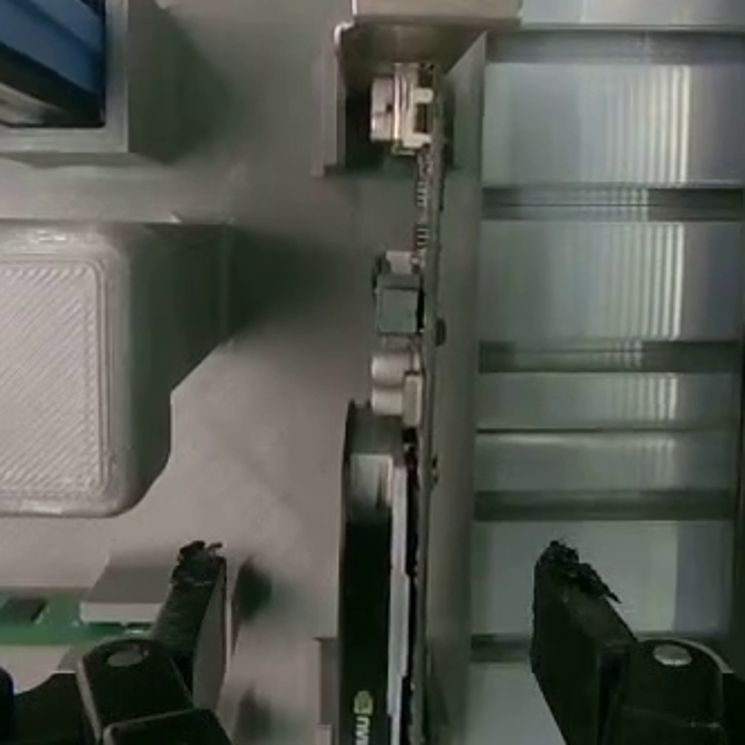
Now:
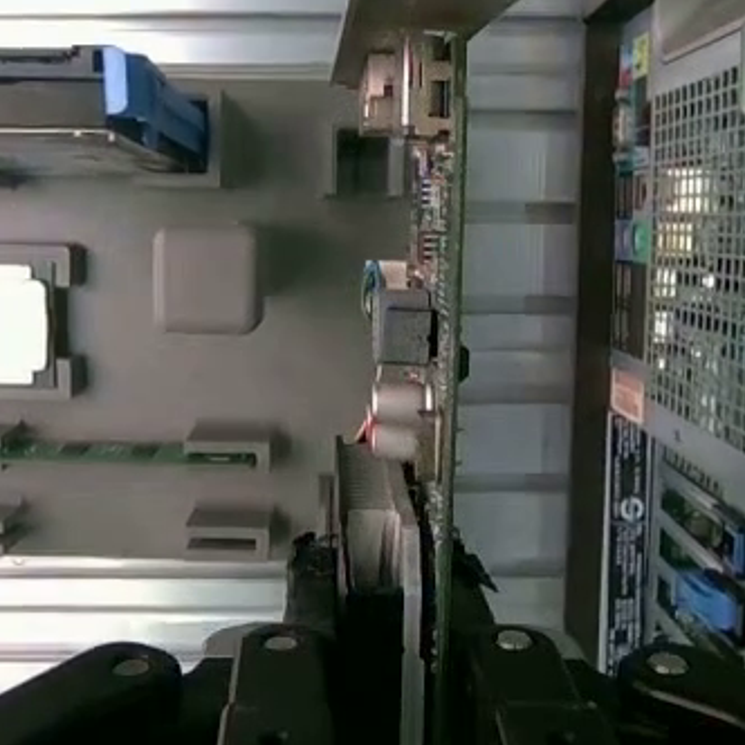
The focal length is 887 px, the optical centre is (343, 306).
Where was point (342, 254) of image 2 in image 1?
[351, 268]
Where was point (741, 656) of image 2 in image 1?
out of view
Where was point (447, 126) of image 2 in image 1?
moved
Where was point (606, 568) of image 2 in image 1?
out of view
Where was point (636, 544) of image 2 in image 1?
out of view
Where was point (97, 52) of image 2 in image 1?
out of view
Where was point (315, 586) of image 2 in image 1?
on the gripper
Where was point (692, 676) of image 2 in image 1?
on the gripper
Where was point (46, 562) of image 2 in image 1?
out of view
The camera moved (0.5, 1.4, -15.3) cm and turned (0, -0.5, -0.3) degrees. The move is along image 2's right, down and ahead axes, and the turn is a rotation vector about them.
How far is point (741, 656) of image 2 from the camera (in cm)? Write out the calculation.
Same point in image 1: out of view, so can't triangulate
Depth by eye ≈ 24.6 cm
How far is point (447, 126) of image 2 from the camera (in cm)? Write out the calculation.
Same point in image 1: it moved, so can't triangulate
Depth by eye ≈ 12.4 cm
